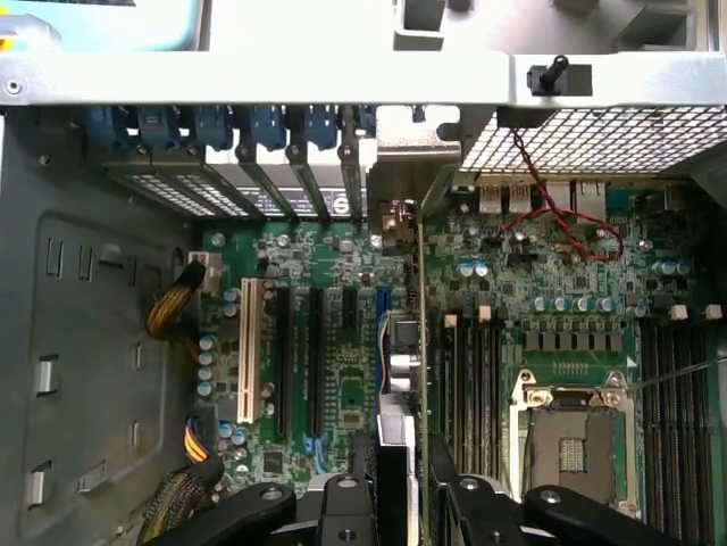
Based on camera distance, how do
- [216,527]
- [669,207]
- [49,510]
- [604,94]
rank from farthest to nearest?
[669,207]
[49,510]
[604,94]
[216,527]

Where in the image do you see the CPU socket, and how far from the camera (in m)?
(568, 438), 0.270 m

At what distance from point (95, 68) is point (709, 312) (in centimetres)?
32.1

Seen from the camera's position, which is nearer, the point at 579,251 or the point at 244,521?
the point at 244,521

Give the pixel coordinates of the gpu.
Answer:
[400, 353]

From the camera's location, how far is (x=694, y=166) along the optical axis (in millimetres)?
229

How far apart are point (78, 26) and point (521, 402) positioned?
36.0cm

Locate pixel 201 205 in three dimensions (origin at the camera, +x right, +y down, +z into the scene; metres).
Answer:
(-0.090, -0.041, 0.248)

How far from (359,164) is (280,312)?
0.426 feet

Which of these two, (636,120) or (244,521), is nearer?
(244,521)

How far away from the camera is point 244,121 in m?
0.173

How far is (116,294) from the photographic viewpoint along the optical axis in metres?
0.205

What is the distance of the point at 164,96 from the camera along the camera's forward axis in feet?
0.446

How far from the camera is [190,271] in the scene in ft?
0.756

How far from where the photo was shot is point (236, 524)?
0.089 meters

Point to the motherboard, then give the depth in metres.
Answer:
(341, 256), 0.284 metres

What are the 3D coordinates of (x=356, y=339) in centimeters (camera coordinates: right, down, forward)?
(-0.4, 3.8, 28.0)

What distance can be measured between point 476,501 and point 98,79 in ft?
0.518

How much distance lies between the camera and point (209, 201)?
24.0cm

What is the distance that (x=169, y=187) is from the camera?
21.0cm
